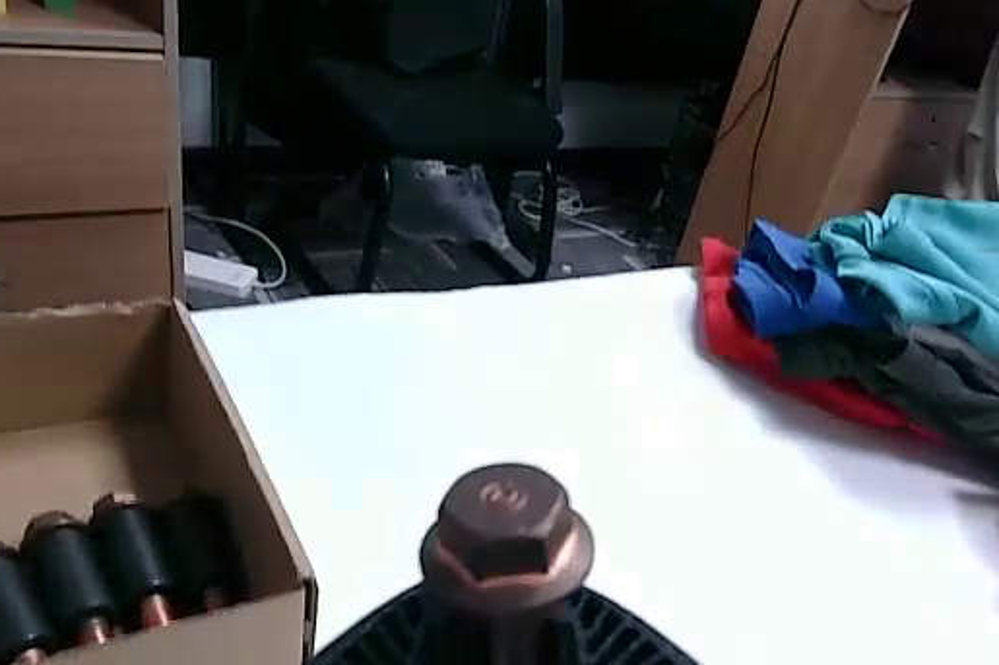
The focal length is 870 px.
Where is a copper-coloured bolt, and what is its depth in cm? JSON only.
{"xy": [507, 545], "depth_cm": 10.7}
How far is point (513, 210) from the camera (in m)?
2.31
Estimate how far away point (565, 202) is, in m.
2.50
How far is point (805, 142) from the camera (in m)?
1.87
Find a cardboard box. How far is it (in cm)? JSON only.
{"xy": [59, 408], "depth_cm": 33.8}
